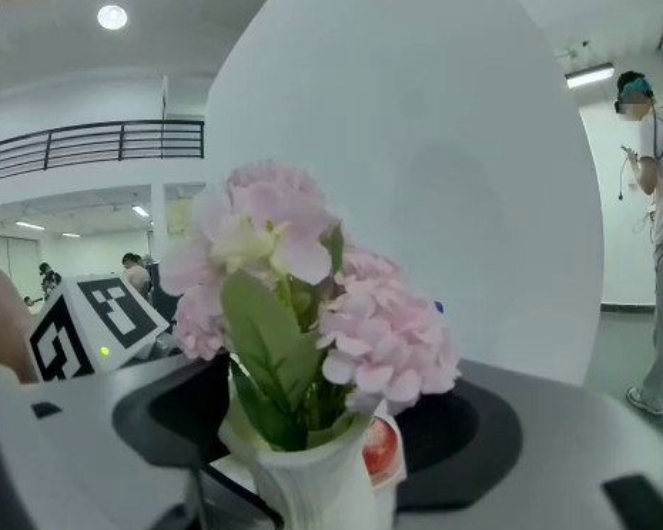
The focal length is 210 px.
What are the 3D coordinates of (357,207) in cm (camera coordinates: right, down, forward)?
(6.3, -13.7, 49.8)

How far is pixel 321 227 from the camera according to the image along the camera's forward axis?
72mm

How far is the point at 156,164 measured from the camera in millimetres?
2735

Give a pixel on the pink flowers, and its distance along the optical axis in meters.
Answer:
(315, 302), 0.075 meters

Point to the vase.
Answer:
(322, 507)

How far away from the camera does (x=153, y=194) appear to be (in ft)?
9.114

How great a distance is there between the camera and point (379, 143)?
40.7 centimetres

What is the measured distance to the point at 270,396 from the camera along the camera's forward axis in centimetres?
8.1

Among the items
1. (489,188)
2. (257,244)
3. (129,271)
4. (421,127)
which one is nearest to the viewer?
(257,244)

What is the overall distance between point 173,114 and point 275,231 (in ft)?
19.332

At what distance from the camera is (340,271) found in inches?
2.99

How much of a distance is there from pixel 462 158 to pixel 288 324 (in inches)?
14.25

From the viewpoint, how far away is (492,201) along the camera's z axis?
272mm

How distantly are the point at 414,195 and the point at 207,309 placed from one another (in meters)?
0.392

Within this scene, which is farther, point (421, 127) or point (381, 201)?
point (381, 201)

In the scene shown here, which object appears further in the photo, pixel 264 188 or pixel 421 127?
pixel 421 127

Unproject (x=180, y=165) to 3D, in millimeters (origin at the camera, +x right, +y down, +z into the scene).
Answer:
(-2653, -1733, 2988)

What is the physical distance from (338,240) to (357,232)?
0.446 m

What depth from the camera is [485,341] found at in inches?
12.12
